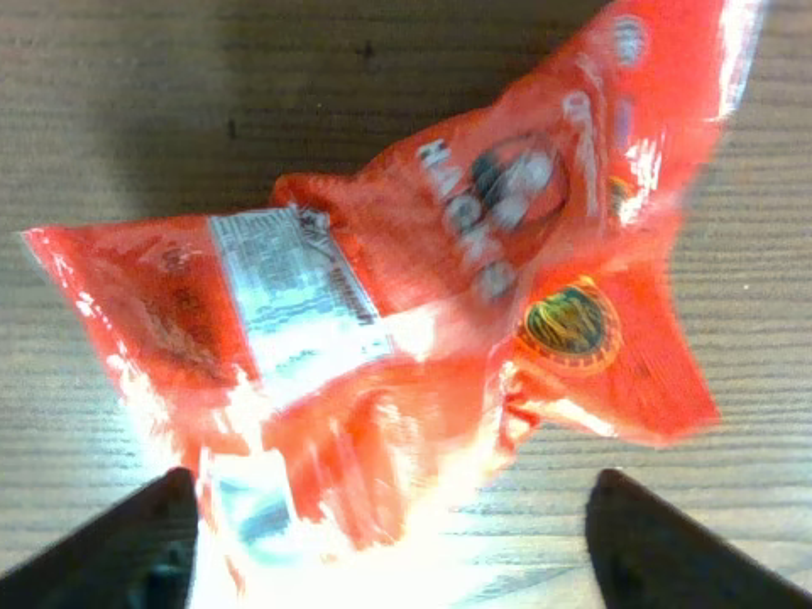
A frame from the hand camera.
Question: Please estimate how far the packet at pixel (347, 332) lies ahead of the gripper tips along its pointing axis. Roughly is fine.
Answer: Approx. 1 inch.

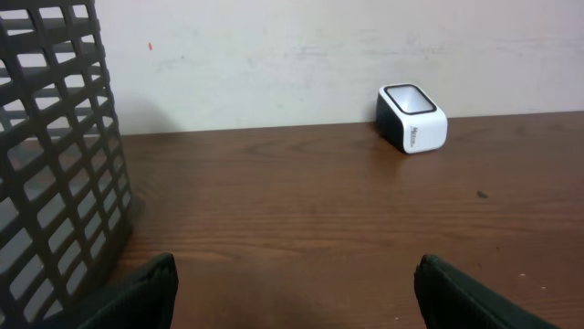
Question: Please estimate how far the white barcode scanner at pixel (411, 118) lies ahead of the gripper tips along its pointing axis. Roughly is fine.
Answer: Approx. 16 inches.

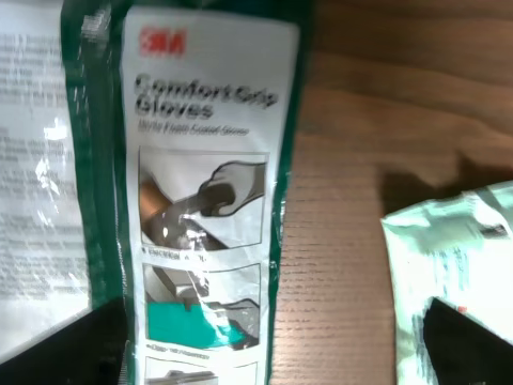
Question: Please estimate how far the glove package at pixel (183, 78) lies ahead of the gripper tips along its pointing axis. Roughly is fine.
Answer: Approx. 3 inches.

